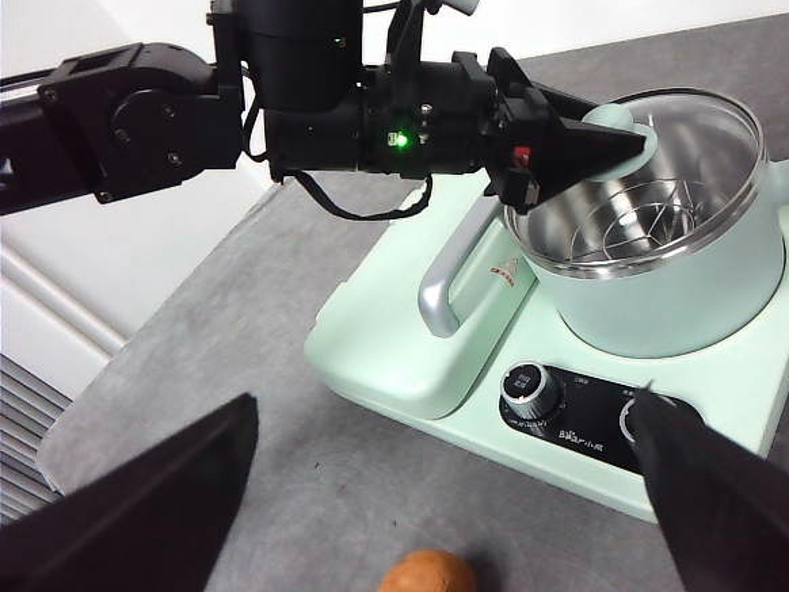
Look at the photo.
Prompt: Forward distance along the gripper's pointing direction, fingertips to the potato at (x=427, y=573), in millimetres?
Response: 173 mm

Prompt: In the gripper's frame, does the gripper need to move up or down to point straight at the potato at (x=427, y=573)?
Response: down

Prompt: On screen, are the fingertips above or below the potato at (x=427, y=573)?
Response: above

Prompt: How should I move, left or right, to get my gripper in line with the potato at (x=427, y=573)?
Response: left

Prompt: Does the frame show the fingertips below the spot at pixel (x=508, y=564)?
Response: no

